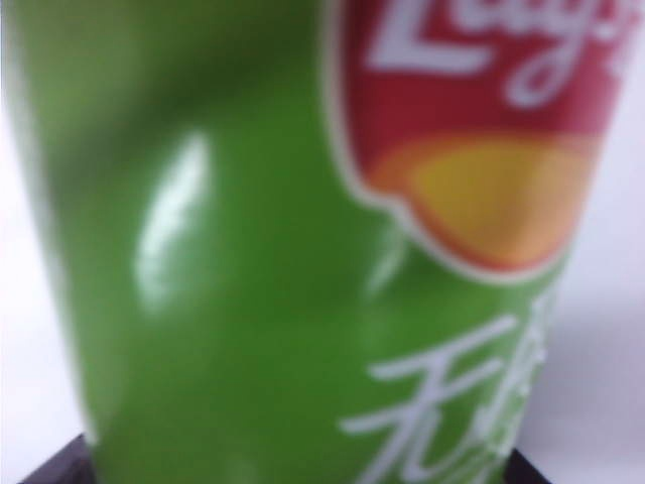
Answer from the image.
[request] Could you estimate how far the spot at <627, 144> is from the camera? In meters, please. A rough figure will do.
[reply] 0.09 m
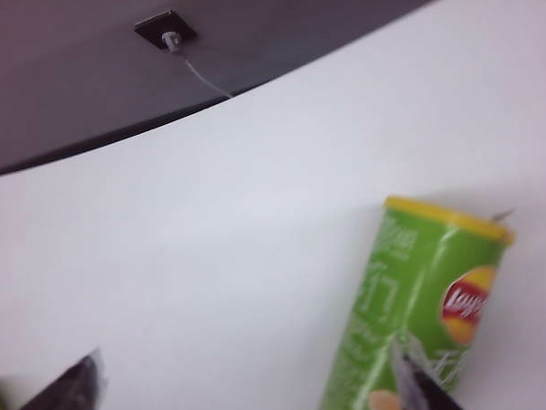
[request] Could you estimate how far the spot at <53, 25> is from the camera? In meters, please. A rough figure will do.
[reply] 0.75 m
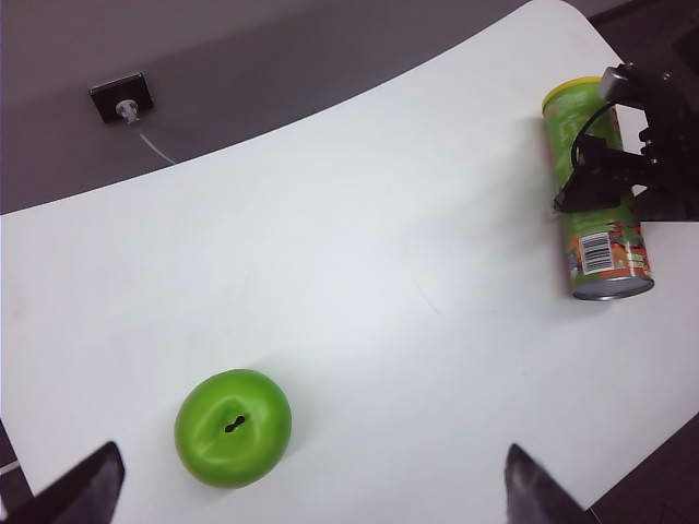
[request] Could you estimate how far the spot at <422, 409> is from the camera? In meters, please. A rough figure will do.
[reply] 0.42 m
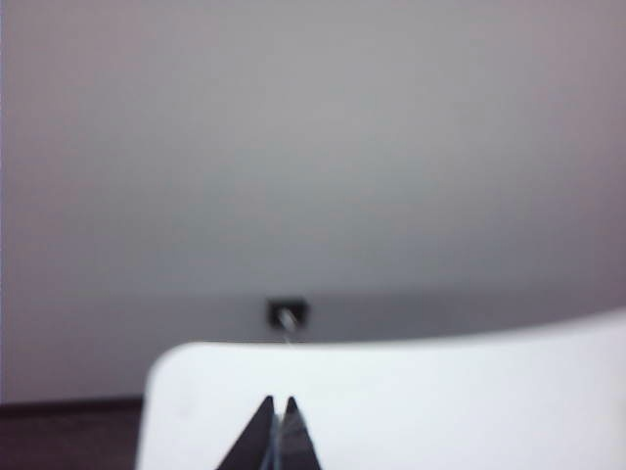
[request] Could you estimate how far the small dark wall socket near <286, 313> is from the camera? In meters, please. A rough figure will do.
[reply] 1.02 m
